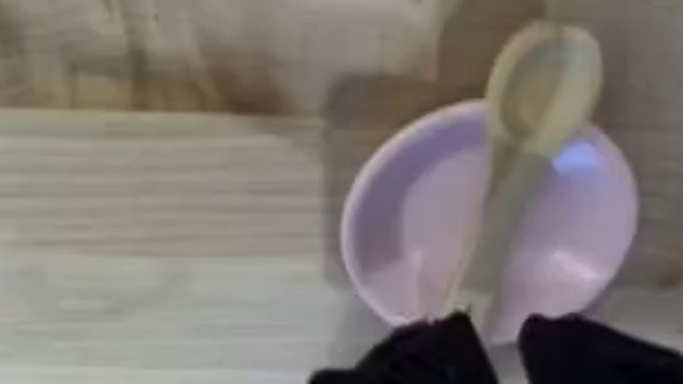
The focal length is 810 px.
> between the spoon at x=532, y=135 and pixel x=302, y=378 which is further from camera
pixel x=302, y=378
> Can you tell how far the pink plate at x=420, y=210 is from the camera? Use millimetres. No need to be exact. Number only.
224
> Report the point-to-point distance between the pink plate at x=420, y=210 and the spoon at x=532, y=135. Use millimetres. No need to be exact. Number only.
39
> Pixel x=425, y=137 from pixel x=70, y=304, distance? Use millimetres. No need to be exact. Number only.
120
> Tell me the distance from the camera to pixel x=362, y=179. Use millimetres. No need to be exact. Number only.
212
> Pixel x=362, y=179 from pixel x=315, y=188, distance? Use millimetres. No need to be exact. Number only.
19
